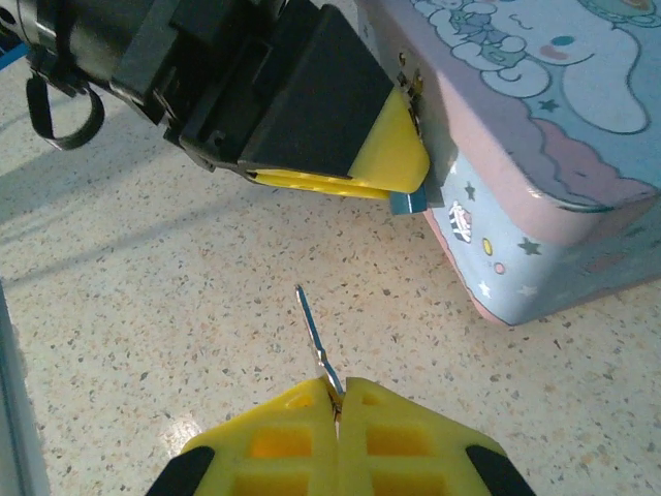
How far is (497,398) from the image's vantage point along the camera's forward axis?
16.7cm

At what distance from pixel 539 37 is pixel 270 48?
9.8 cm

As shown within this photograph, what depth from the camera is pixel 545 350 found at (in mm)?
171

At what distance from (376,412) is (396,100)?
10.6 cm

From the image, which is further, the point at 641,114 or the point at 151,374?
the point at 151,374

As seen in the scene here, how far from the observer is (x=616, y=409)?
15.4 cm

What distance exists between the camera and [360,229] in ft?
0.75

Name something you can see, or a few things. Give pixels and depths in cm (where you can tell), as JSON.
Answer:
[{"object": "thin dark metal key", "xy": [312, 331]}, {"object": "tiny bluish-grey padlock", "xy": [410, 202], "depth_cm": 16.6}]

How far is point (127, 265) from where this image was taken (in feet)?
0.86

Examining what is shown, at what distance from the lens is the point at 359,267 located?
21.6 cm

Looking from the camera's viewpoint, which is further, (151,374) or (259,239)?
(259,239)

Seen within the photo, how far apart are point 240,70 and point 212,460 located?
0.12 metres

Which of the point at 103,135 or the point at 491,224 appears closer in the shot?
the point at 491,224

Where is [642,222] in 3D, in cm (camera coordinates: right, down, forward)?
(8.9, -0.8, 11.5)

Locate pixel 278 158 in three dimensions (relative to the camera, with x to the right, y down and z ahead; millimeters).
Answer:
(-18, -31, 133)

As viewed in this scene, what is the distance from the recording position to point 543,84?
13.3cm

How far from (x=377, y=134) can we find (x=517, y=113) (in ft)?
0.15

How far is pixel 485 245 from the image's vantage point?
14.2 centimetres
